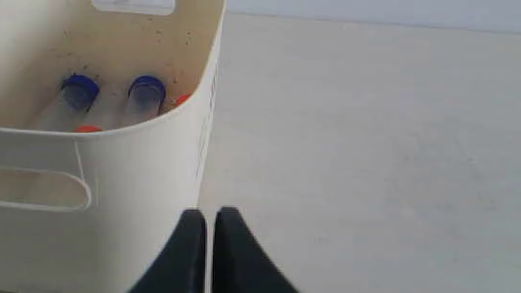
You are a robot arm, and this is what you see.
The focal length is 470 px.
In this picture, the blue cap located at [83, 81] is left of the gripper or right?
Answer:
Left.
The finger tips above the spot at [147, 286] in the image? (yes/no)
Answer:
Yes.
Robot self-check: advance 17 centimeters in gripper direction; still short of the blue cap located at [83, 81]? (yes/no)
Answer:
Yes.
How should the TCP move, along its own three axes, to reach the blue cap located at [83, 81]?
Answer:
12.1 centimeters to the left, 5.4 centimeters down, 33.3 centimeters forward.
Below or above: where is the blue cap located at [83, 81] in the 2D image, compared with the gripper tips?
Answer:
Above.
